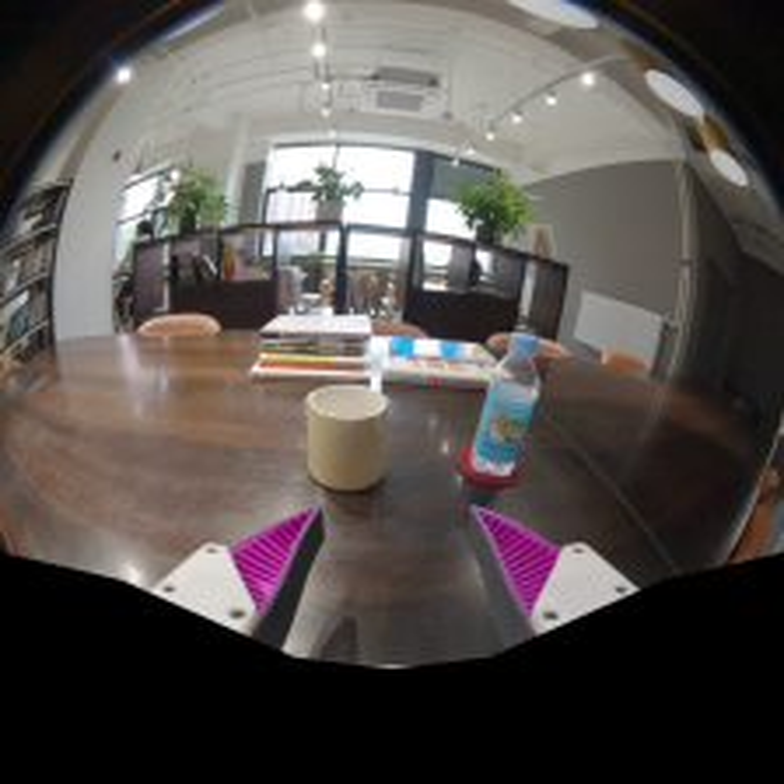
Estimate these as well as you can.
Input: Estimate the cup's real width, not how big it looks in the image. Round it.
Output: 7 cm.
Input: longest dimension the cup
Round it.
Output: 11 cm.
